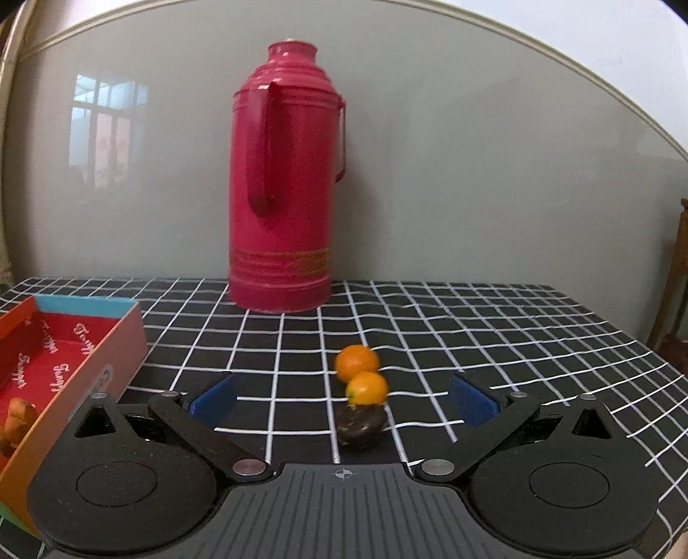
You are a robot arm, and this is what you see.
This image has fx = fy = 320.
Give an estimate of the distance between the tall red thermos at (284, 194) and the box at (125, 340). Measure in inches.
~9.1 in

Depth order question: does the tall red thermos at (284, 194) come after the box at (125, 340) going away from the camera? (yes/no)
yes

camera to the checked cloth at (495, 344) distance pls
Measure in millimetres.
~363 mm

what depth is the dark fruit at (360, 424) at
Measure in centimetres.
~20.4 cm

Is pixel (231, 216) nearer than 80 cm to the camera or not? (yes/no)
yes

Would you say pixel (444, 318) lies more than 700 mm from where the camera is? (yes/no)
no

